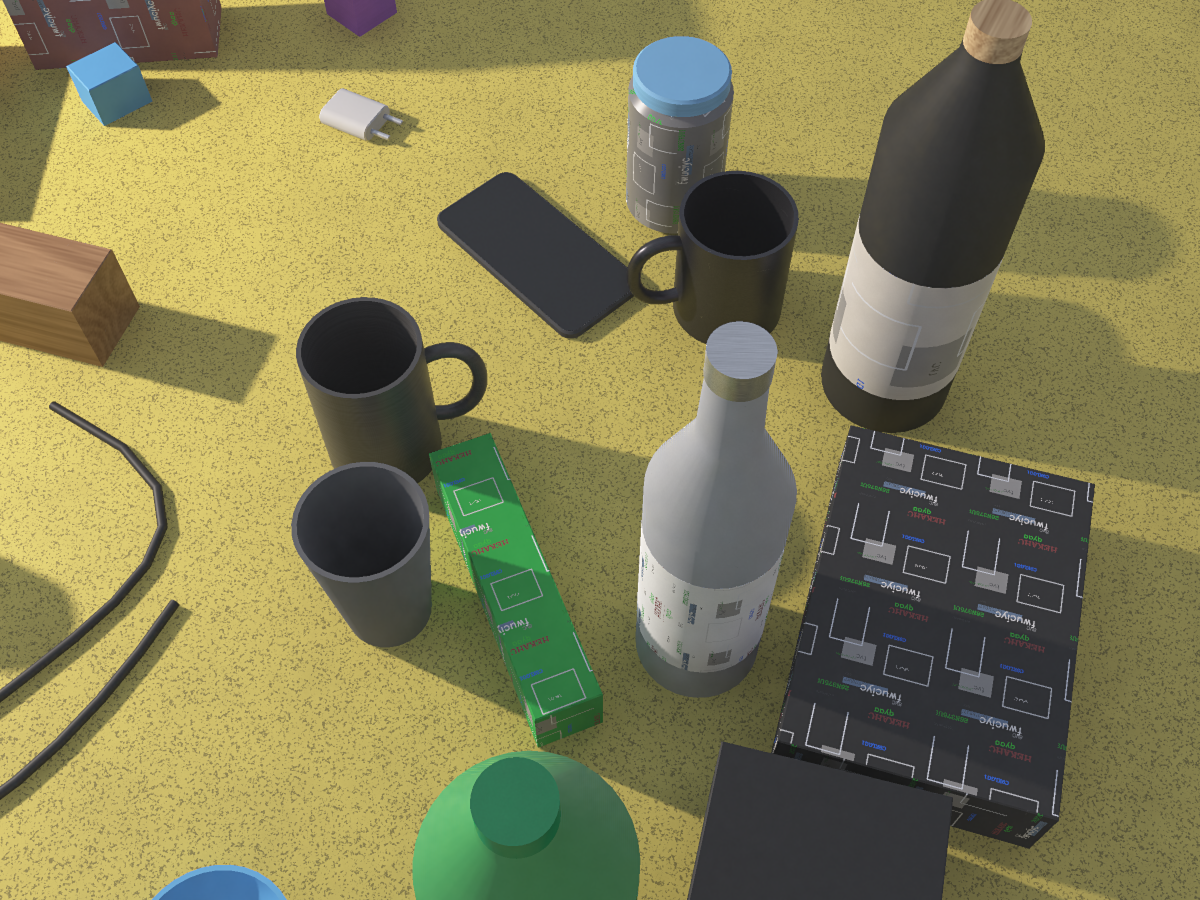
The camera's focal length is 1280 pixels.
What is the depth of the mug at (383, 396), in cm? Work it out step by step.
True size ~ 10.8 cm
Edge pixels: (297, 346), (439, 429)
Size in the image = sqrt((439 - 297)**2 + (429 - 346)**2) = 164 px
Distance = focal length * true size / size in the image = 1280 * 10.8 / 164 = 84.3 cm
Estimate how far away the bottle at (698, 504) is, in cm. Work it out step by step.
True size ~ 7.3 cm
Edge pixels: (643, 490), (789, 527)
Size in the image = sqrt((789 - 643)**2 + (527 - 490)**2) = 151 px
Distance = focal length * true size / size in the image = 1280 * 7.3 / 151 = 61.9 cm
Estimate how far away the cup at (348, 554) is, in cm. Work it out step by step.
True size ~ 7.2 cm
Edge pixels: (300, 556), (429, 553)
Size in the image = sqrt((429 - 300)**2 + (556 - 553)**2) = 129 px
Distance = focal length * true size / size in the image = 1280 * 7.2 / 129 = 71.4 cm
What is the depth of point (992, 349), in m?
0.913
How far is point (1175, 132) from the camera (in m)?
1.027
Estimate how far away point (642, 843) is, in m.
0.729
